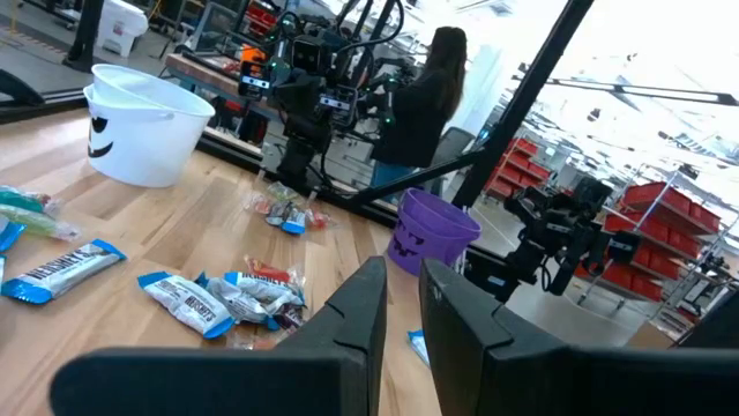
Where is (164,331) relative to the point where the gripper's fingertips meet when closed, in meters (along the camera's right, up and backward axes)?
(-0.179, -0.078, -0.192)

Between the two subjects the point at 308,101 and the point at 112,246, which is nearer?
the point at 112,246

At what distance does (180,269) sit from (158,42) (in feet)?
19.066

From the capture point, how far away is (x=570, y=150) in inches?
165.41

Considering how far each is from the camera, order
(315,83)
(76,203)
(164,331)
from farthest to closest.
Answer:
(315,83)
(76,203)
(164,331)

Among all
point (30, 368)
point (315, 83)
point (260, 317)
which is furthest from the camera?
point (315, 83)

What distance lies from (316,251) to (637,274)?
4.694 m

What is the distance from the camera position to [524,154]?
3969 millimetres

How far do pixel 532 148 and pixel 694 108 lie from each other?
1617 millimetres

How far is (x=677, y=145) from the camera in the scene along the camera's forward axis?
12.803ft

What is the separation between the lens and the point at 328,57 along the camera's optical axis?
22.52 inches

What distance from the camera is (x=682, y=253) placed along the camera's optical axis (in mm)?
3943

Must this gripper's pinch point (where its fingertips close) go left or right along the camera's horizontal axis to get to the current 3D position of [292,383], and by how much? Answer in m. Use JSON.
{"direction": "left", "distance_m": 0.018}

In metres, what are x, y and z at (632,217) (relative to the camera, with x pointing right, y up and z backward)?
(2.789, -0.071, -3.969)

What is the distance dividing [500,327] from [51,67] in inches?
168.71

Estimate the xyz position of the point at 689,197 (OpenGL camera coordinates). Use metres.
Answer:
(3.391, 0.150, -3.940)

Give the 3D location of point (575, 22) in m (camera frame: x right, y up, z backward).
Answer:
(0.372, 0.344, -0.675)

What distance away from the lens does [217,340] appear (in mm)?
317

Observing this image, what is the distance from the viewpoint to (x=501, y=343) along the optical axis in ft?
0.198

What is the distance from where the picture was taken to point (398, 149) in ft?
6.940

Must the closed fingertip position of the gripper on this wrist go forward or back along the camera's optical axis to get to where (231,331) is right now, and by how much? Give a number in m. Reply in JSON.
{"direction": "forward", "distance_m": 0.221}

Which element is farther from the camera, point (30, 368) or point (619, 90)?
point (619, 90)

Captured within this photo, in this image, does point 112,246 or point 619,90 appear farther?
point 619,90

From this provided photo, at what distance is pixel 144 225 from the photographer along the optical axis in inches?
16.30

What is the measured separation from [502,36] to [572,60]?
81.9 cm

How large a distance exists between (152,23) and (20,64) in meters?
2.394

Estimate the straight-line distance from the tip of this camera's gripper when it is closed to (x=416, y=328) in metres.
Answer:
0.404
